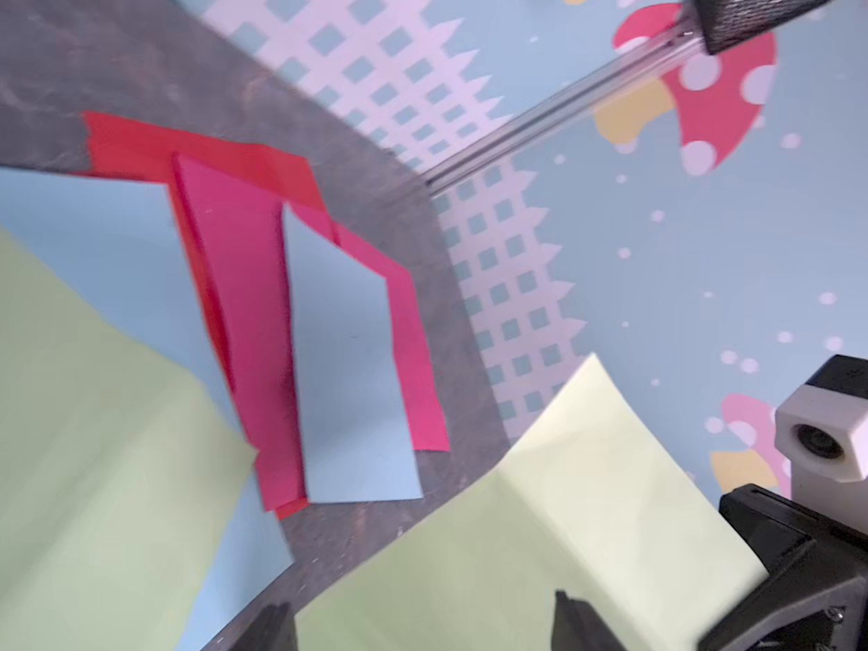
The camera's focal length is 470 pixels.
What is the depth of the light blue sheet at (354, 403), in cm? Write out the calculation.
Physical size ≈ 21.0 cm
Endpoints: (338, 247), (365, 501)
Size in the image = sqrt((365 - 338)^2 + (501 - 247)^2) = 255 px
Depth = focal length * physical size / size in the image = 470 * 21.0 / 255 = 38.7 cm
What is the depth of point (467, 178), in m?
0.80
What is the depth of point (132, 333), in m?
0.23
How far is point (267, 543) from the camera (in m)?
0.26
